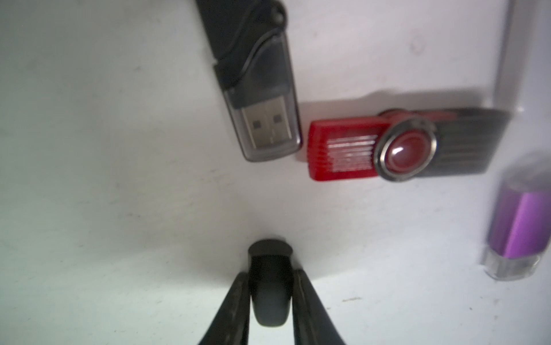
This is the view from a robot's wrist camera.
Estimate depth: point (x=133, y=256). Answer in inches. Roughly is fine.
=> Its depth is about 3 in.
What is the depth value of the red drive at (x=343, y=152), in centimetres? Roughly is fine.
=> It's roughly 6 cm from the lens.
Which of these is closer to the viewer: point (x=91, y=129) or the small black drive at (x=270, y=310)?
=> Point (x=91, y=129) is the nearer one.
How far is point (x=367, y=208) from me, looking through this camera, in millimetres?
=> Depth: 76 mm.
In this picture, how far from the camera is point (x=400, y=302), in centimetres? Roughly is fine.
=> I'd say 10 cm.
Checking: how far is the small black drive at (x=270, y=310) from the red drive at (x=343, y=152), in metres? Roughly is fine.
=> 0.07 m or so.
